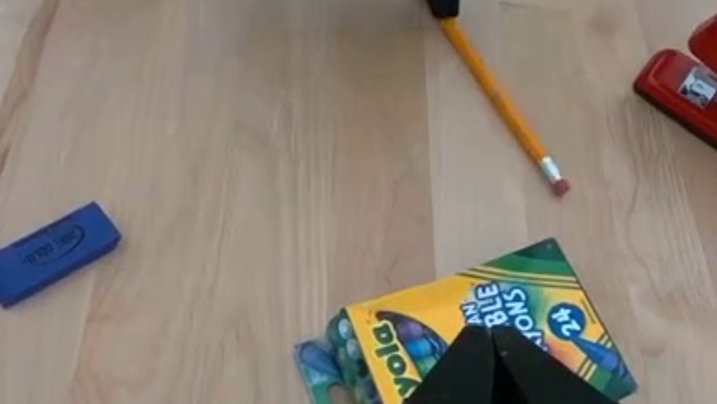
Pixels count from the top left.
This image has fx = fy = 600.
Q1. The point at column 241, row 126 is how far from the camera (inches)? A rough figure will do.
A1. Estimated at 12 inches.

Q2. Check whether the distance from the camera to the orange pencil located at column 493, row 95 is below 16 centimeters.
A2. No.

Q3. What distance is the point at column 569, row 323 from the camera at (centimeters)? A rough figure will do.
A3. Approximately 23 centimeters.

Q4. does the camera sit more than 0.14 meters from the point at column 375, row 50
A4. Yes.

